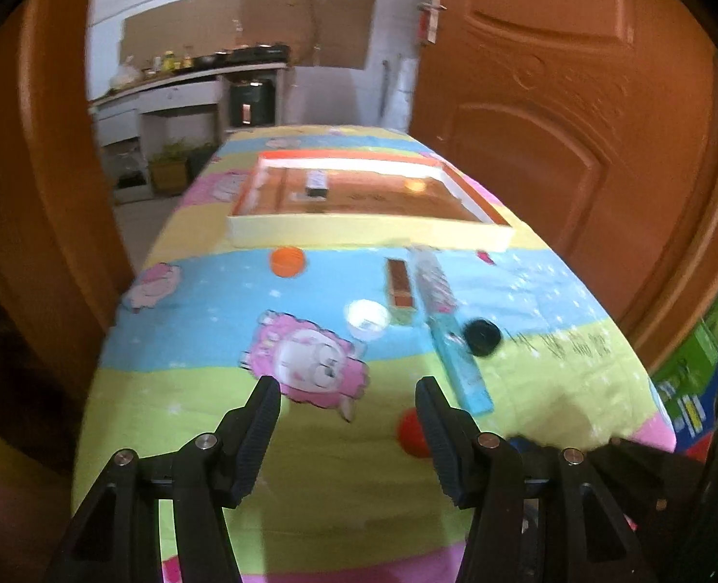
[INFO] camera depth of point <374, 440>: 15.3 centimeters
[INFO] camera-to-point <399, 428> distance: 15.3 centimeters
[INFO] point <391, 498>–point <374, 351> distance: 9.8 centimeters
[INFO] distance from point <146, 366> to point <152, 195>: 185.9 centimeters
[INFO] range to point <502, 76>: 53.4 centimeters
